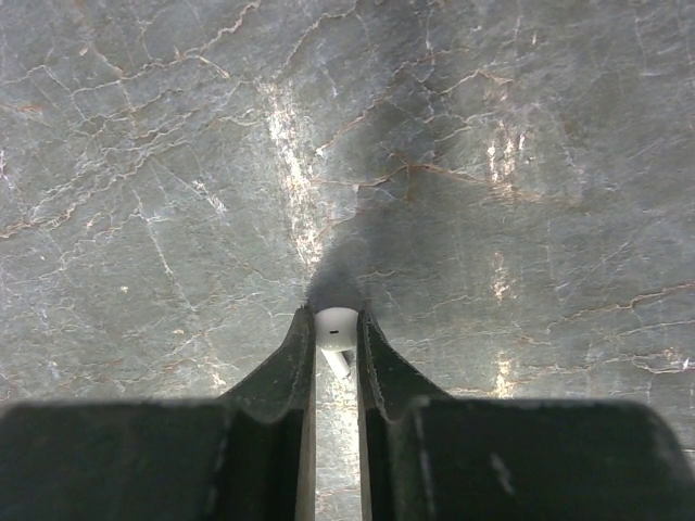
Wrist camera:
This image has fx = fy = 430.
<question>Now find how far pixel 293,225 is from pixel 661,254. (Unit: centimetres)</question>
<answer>11.3 centimetres</answer>
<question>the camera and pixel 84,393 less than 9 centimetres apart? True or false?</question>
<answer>False</answer>
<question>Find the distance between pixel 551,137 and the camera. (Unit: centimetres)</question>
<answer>11.5 centimetres</answer>
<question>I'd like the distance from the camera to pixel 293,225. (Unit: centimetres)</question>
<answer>14.0 centimetres</answer>
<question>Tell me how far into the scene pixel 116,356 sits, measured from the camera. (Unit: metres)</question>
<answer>0.182 metres</answer>
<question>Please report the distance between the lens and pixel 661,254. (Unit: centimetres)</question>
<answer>12.5 centimetres</answer>
